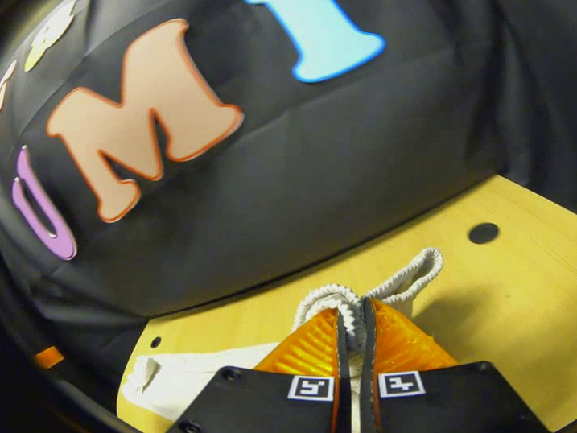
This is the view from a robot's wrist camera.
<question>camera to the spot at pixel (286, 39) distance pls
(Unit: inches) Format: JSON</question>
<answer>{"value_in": 12.8}</answer>
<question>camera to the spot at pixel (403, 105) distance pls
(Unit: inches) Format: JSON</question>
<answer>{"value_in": 14.7}</answer>
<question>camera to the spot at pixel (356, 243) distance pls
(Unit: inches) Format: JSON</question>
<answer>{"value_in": 21.7}</answer>
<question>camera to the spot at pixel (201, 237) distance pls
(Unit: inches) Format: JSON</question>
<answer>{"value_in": 20.5}</answer>
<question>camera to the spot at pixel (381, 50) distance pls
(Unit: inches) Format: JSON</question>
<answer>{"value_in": 12.8}</answer>
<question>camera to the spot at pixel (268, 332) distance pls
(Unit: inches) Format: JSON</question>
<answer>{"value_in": 18.4}</answer>
